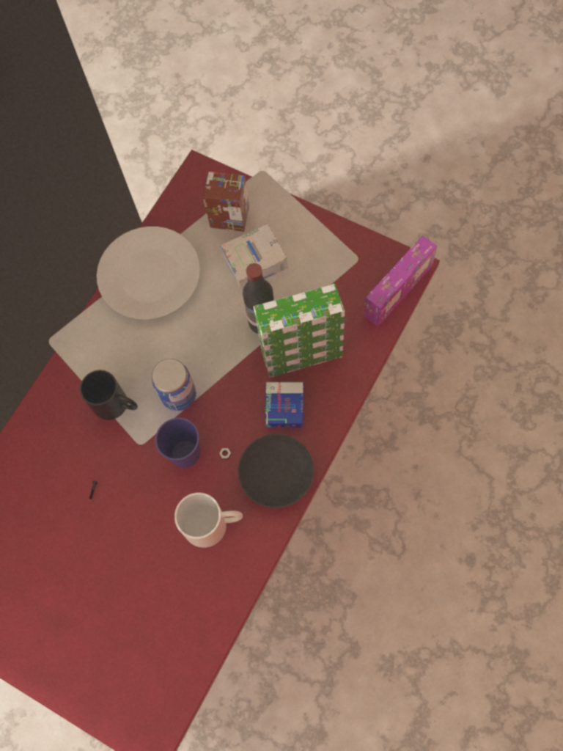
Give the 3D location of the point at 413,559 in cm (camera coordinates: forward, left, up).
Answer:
(233.6, -35.9, -50.0)

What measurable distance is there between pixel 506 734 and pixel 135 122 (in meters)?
2.16

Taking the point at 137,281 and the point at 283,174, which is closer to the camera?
the point at 137,281

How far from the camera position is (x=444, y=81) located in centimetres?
288.2

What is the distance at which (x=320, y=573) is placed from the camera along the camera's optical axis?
233.5cm

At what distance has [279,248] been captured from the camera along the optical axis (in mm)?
1814

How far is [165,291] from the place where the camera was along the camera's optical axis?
1.83m

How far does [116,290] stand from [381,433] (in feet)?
3.16

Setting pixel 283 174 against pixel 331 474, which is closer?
pixel 331 474

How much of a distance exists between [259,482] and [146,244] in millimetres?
586

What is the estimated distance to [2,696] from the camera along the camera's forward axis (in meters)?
2.26

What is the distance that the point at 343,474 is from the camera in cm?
242.8

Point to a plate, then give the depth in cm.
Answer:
(148,273), 185.1 cm

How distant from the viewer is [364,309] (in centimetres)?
176.5

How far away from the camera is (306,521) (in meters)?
2.39

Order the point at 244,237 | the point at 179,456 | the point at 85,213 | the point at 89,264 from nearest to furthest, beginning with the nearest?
the point at 179,456 < the point at 244,237 < the point at 85,213 < the point at 89,264

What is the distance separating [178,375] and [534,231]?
4.873 ft

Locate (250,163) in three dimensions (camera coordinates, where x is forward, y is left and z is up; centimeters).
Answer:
(280.5, 10.2, 69.1)
